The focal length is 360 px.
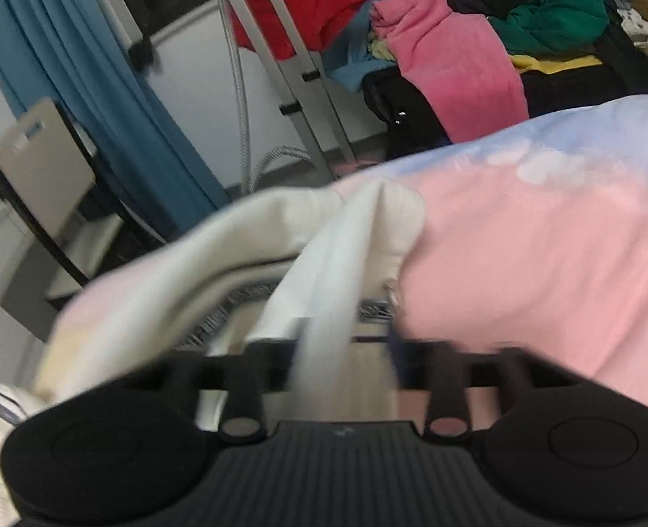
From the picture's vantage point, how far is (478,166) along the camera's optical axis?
0.847 ft

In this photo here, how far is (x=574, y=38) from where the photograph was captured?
0.596 m

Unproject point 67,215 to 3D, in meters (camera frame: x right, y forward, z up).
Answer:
(-0.878, 0.976, 0.150)

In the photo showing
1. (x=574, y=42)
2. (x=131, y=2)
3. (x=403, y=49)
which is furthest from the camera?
(x=131, y=2)

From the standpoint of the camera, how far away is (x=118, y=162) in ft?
4.774

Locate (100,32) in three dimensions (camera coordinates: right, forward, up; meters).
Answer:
(-0.968, 1.045, 0.948)

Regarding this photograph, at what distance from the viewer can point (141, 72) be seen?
1.293m

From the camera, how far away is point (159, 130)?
1438mm

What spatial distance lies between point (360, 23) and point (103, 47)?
1084 mm

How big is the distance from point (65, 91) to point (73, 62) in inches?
5.95

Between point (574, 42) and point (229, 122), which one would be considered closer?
point (574, 42)

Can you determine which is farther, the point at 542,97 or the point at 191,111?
the point at 191,111

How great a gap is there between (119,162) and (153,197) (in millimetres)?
264

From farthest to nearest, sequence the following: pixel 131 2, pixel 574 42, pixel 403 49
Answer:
pixel 131 2, pixel 403 49, pixel 574 42

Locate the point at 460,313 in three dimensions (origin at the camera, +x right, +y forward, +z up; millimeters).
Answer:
(81, 202, -31)

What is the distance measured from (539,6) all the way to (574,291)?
97.4 cm

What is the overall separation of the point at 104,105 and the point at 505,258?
1.718 m

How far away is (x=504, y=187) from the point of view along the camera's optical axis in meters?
0.238

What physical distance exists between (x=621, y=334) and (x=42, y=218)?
1309 mm

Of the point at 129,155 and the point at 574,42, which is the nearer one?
the point at 574,42

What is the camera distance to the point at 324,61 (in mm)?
1070

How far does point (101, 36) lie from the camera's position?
105.8 centimetres

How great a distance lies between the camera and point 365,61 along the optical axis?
102.3cm
